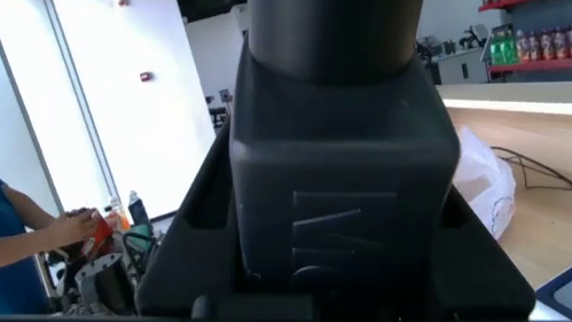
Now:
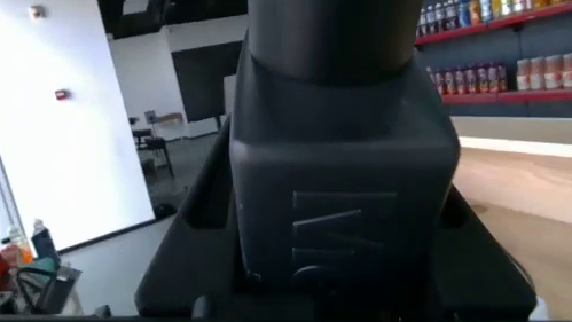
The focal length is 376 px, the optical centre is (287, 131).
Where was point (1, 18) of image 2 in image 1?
[92, 9]
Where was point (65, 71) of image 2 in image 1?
[148, 55]
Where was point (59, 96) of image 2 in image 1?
[143, 78]
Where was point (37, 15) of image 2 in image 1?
[121, 3]
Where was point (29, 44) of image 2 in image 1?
[116, 31]
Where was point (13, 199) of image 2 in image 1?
[110, 173]
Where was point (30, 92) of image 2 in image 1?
[119, 75]
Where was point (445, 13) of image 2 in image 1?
out of view
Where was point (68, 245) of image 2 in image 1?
[157, 215]
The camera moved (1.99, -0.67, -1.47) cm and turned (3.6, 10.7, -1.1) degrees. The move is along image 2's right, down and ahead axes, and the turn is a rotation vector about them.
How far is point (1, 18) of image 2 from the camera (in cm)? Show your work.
Match in image 1: (92, 9)
Lens distortion: small
With the camera's turn undone = (92, 9) rotated by (-3.6, -10.7, 1.1) degrees = (0, 16)
Parallax in y = 16 - 18 = -2 px, too small to triangulate
Depth by eye ≈ 271.8 cm
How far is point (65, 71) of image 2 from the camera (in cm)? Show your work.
Match in image 1: (148, 55)
Lens distortion: small
With the camera's turn undone = (148, 55) rotated by (-3.6, -10.7, 1.1) degrees = (65, 70)
Parallax in y = 70 - 71 = -1 px, too small to triangulate
Depth by eye ≈ 289.4 cm
